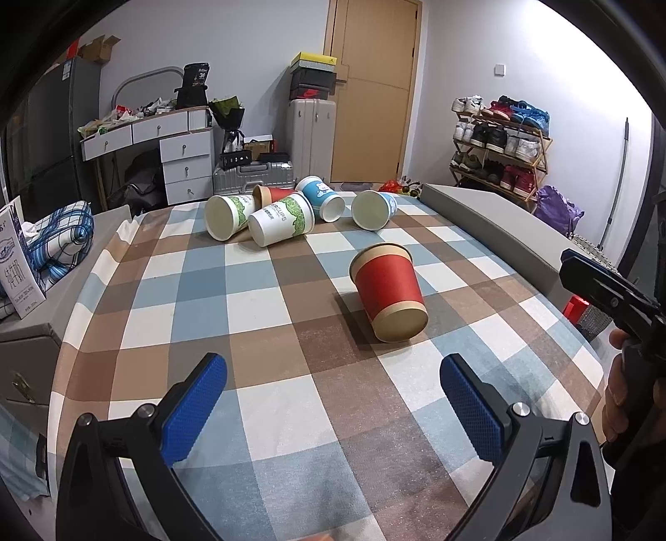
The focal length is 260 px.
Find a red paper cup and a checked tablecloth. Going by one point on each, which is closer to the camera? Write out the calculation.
Red paper cup: pixel (388, 292), depth: about 22.2 cm
Checked tablecloth: pixel (258, 317), depth: about 25.1 cm
Comparison: 22.2 < 25.1
Closer: red paper cup
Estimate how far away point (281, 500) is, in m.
0.118
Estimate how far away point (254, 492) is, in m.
0.120
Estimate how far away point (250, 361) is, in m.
0.207
